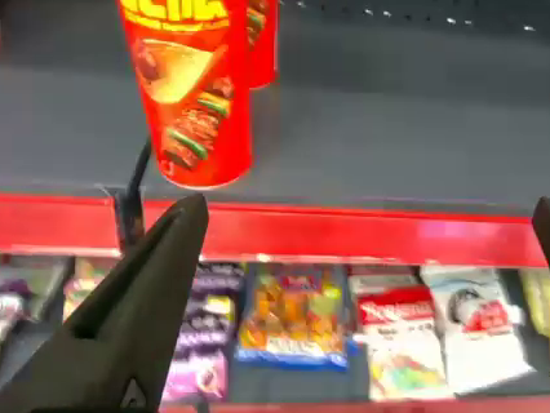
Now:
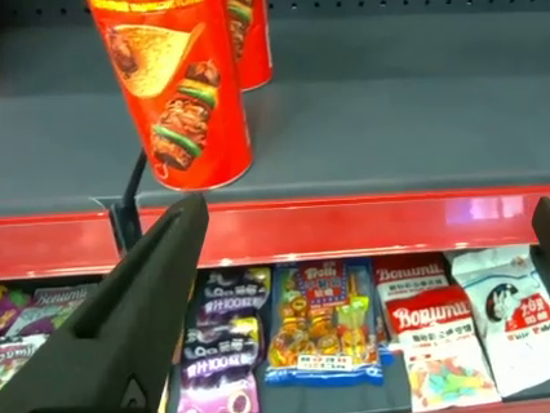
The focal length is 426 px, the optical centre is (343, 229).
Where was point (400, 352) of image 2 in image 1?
[364, 344]
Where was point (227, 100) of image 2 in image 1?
[237, 111]
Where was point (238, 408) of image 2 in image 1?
[206, 383]
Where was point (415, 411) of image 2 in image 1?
[373, 399]
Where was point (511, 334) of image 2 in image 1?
[468, 336]
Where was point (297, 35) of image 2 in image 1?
[302, 36]
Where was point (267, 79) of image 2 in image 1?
[272, 81]
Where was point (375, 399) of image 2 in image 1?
[336, 385]
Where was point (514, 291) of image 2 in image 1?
[475, 295]
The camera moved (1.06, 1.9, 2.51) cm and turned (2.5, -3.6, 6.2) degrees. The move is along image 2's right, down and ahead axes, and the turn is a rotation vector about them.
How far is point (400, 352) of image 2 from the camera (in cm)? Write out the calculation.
In image 1: (364, 344)
Lens distortion: small
With the camera's turn undone = (364, 344) rotated by (-2.5, 3.6, -6.2) degrees = (405, 360)
Disparity in y = 360 - 352 = 8 px, too small to triangulate
Depth by eye ≈ 61.3 cm
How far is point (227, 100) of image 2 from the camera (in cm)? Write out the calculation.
In image 1: (237, 111)
Lens distortion: small
With the camera's turn undone = (237, 111) rotated by (-2.5, 3.6, -6.2) degrees = (255, 143)
Disparity in y = 143 - 100 = 43 px
Pixels from centre = 143 - 229 = -86 px
Depth = (focal length * move down - pixels from centre * move ahead) / disparity = (426 * 1.9 - (-86) * 2.51) / 43 = (809.4 - (-215.86)) / 43 = 1025.26 / 43 = 23.8 cm
